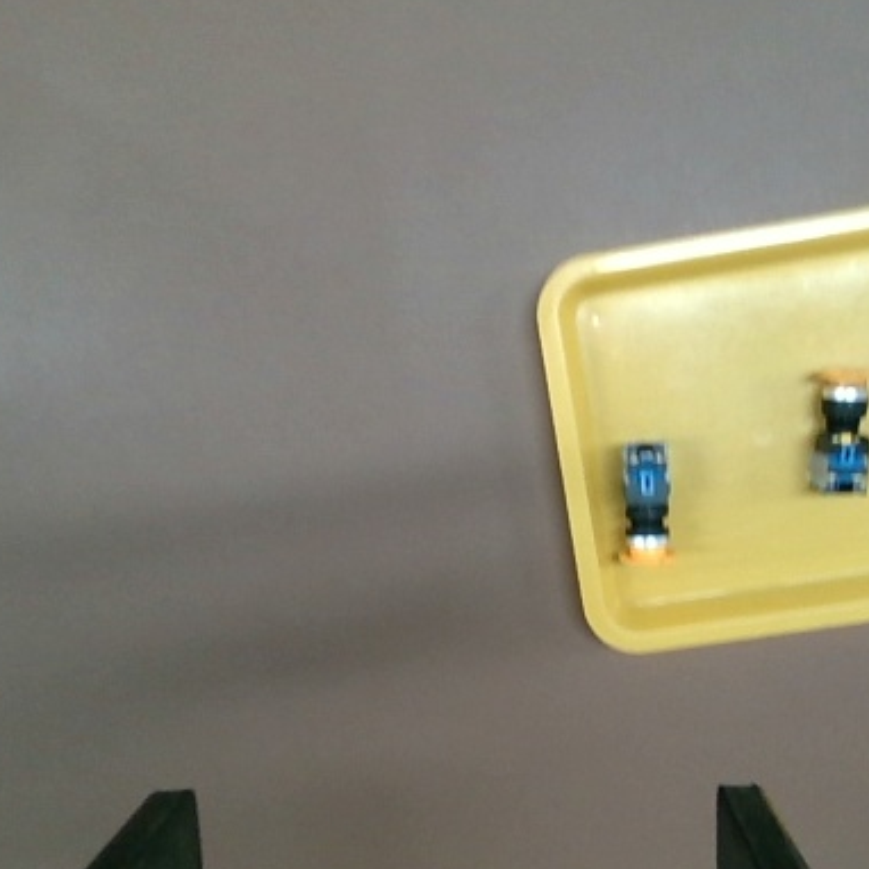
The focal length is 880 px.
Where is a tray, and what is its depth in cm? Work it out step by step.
Pixel: (808, 233)
Edge pixels: (796, 220), (853, 623)
Size in pixels = sqrt((853 - 796)^2 + (623 - 220)^2) = 407 px
Real size ≈ 26.6 cm
Depth = focal length * real size / size in pixels = 880 * 26.6 / 407 = 57.5 cm
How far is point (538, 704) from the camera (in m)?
0.635
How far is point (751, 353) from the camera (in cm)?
58.7
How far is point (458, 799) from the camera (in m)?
0.651
